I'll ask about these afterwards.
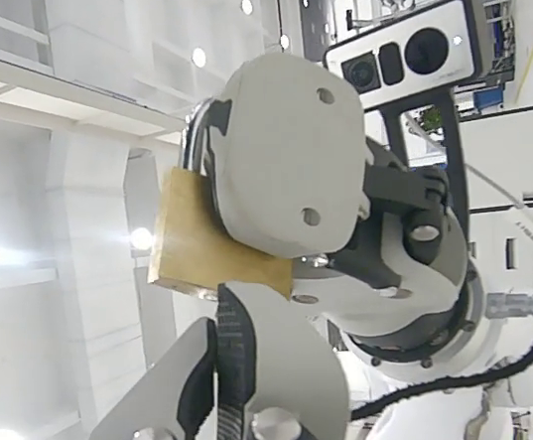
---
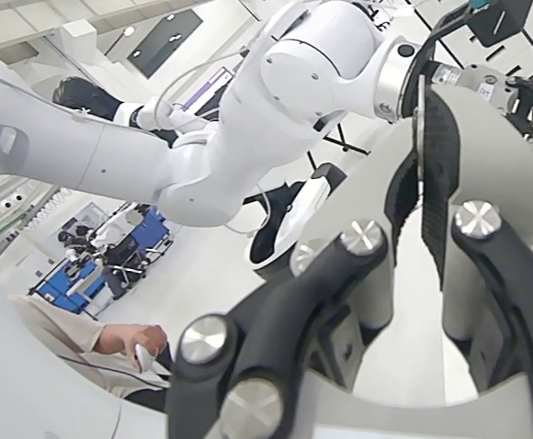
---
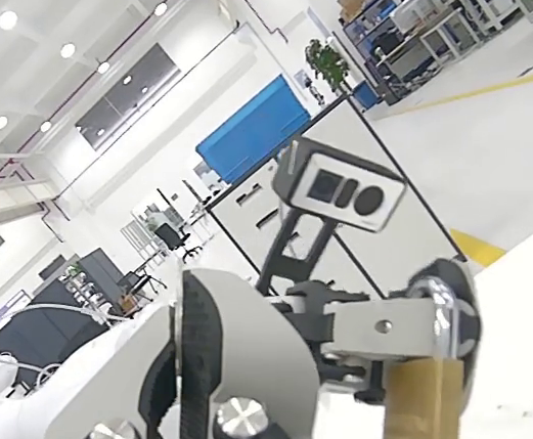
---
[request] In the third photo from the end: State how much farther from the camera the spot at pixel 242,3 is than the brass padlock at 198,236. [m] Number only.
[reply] 6.09
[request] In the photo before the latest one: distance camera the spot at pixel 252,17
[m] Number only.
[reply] 5.60
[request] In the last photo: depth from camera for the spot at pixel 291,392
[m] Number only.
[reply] 0.10
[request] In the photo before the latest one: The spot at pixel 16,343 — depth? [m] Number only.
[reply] 0.42
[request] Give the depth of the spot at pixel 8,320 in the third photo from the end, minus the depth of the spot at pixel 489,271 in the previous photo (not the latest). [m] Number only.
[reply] 3.15
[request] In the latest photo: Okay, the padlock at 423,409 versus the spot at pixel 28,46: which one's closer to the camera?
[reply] padlock at 423,409
